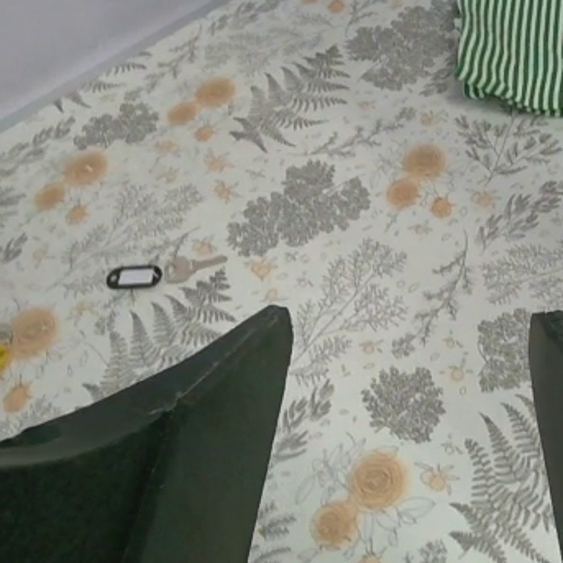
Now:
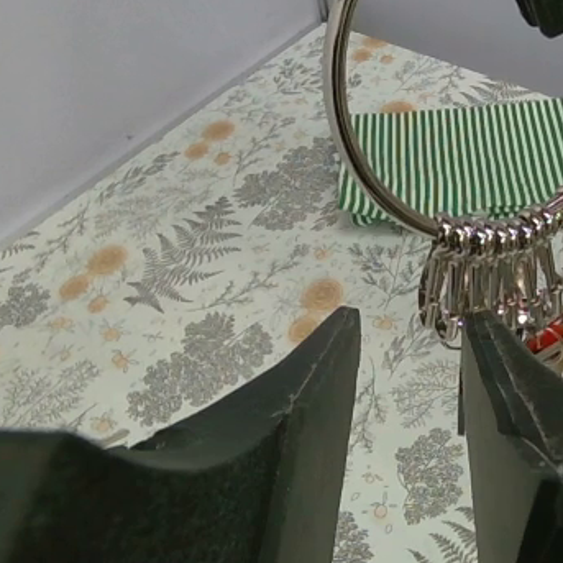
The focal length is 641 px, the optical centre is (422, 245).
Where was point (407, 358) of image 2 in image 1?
[501, 237]
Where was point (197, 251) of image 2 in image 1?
[304, 98]
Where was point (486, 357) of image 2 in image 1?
on the gripper
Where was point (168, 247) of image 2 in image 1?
[275, 88]
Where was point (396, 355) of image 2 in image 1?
[490, 232]
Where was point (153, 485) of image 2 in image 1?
on the gripper
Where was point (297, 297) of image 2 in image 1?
[399, 159]
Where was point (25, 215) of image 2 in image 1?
[138, 34]
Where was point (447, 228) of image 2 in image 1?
moved
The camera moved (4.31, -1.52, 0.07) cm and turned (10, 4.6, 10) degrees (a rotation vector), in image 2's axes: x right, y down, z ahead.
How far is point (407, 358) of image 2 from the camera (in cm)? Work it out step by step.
In image 1: (501, 237)
Lens distortion: small
With the camera's turn undone = (501, 237) rotated by (-10, -4.6, -10) degrees = (457, 340)
Disparity in x = 457 - 407 = 50 px
Pixels from centre = 457 - 422 = 35 px
Depth = (focal length * move right - pixels from centre * move ahead) / disparity = (641 * 4.31 - 35 * 0.07) / 50 = (2762.71 - 2.45) / 50 = 2760.26 / 50 = 55.2 cm
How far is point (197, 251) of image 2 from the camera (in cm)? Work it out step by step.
In image 1: (304, 98)
Lens distortion: small
With the camera's turn undone = (304, 98) rotated by (-10, -4.6, -10) degrees = (239, 237)
Disparity in x = 239 - 197 = 42 px
Pixels from centre = 239 - 422 = -183 px
Depth = (focal length * move right - pixels from centre * move ahead) / disparity = (641 * 4.31 - (-183) * 0.07) / 42 = (2762.71 - (-12.81)) / 42 = 2775.52 / 42 = 66.1 cm
